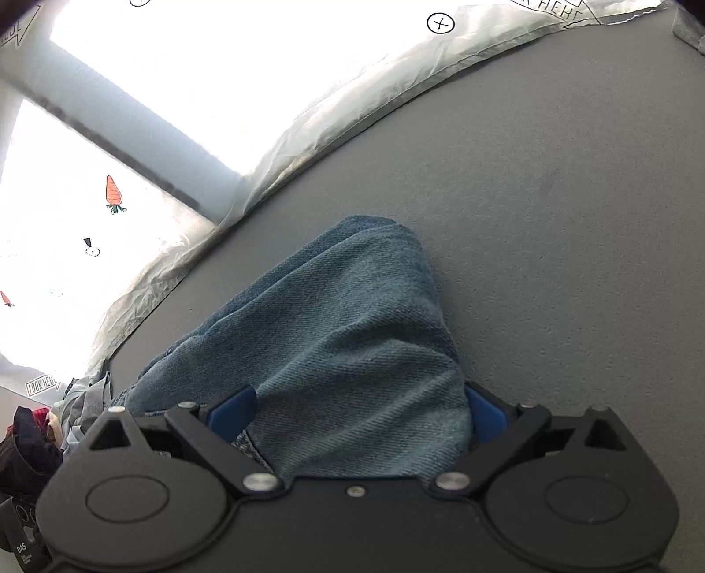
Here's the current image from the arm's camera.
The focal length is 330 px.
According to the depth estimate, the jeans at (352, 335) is 13.4 centimeters from the camera.
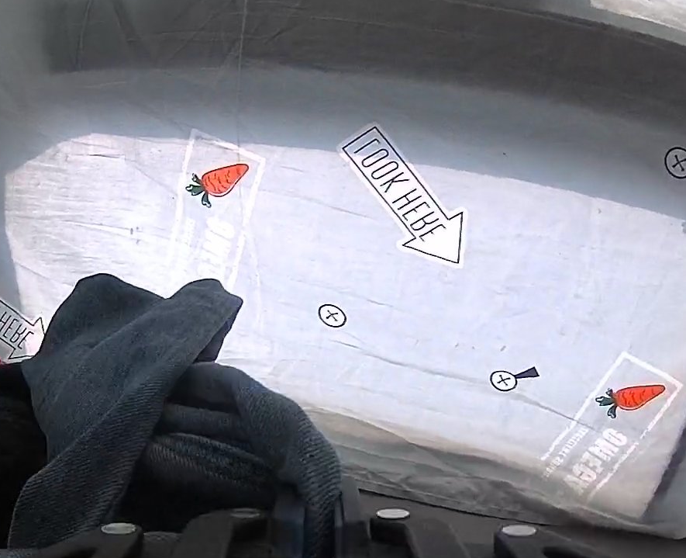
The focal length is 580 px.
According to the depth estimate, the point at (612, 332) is 51.6 centimeters from the camera.
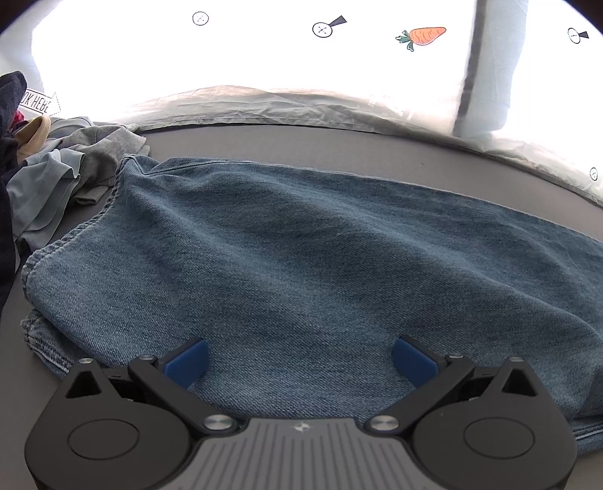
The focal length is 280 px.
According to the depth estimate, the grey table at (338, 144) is 33.0 centimeters from the camera.
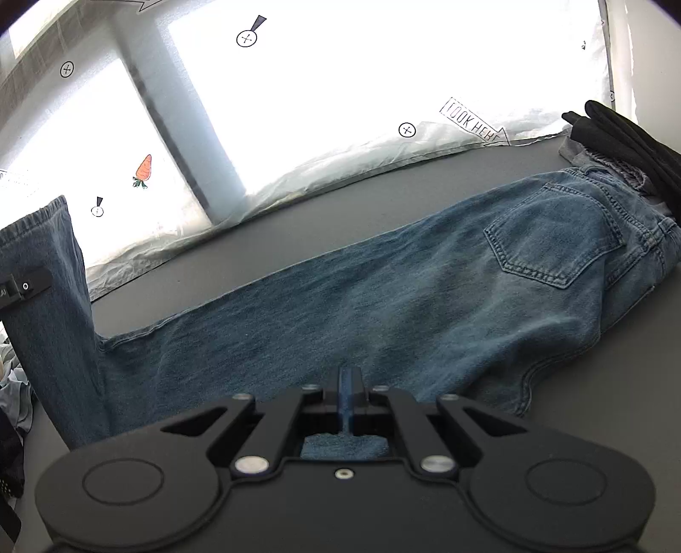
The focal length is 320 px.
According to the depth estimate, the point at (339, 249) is 35.7 centimeters from the camera.
